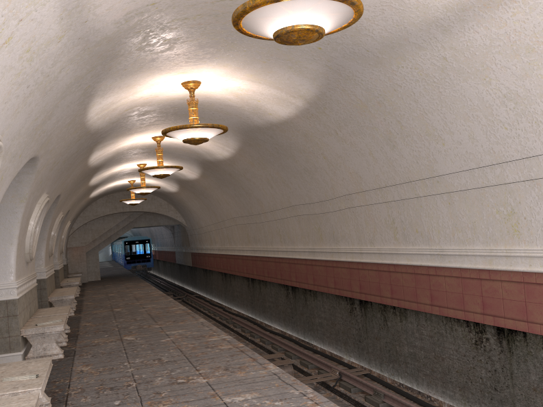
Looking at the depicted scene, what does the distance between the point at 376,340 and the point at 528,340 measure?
158 inches

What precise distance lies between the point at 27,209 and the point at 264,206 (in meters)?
7.20

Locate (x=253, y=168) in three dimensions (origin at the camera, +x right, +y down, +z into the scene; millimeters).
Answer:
(-421, -823, 14220)

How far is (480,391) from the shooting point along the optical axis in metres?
7.69

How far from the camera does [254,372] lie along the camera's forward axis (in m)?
7.17

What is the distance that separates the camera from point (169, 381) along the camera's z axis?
712 centimetres

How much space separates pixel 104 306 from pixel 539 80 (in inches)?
537

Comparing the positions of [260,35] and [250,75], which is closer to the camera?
[260,35]

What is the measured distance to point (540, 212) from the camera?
623 cm

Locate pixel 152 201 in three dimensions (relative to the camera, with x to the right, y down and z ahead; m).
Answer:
(-5.44, -0.11, 28.06)

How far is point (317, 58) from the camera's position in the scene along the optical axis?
7645 millimetres

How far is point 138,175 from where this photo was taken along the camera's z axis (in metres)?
21.5

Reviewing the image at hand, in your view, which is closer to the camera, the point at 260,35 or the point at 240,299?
the point at 260,35

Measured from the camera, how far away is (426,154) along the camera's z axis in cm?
781

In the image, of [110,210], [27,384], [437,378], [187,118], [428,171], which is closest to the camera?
[27,384]

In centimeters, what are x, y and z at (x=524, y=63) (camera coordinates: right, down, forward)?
(230, -128, 549)

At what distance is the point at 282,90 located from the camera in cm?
919

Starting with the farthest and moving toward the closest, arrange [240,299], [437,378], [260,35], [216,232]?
[216,232], [240,299], [437,378], [260,35]

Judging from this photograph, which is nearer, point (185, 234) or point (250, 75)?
point (250, 75)

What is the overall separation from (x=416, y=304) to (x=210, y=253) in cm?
1612

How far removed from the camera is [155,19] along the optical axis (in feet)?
20.2

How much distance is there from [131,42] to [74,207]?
15.0 meters

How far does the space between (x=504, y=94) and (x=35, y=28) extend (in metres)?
4.29
